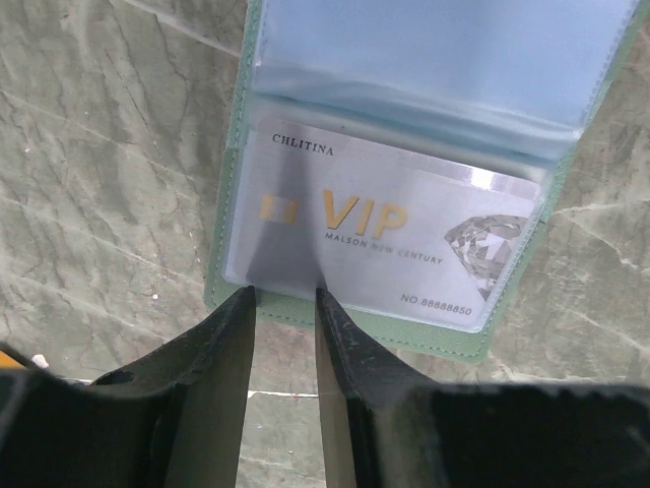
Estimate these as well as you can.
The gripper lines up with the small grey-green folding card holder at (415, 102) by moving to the right.
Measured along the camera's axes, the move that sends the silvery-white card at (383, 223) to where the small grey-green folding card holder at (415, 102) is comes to 0.6 centimeters to the right, 3.3 centimeters up and 1.4 centimeters back.
